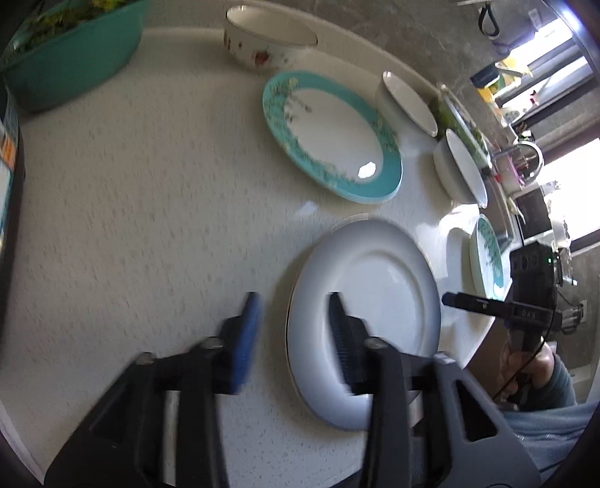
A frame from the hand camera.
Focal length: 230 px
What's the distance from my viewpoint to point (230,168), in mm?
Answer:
199 mm
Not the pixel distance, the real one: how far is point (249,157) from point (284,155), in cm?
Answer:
3.9 cm
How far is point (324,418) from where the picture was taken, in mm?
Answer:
161 mm
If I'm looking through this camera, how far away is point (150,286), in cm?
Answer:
14.3 cm
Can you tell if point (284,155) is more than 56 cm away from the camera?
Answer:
no
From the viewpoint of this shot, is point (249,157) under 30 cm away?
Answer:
yes
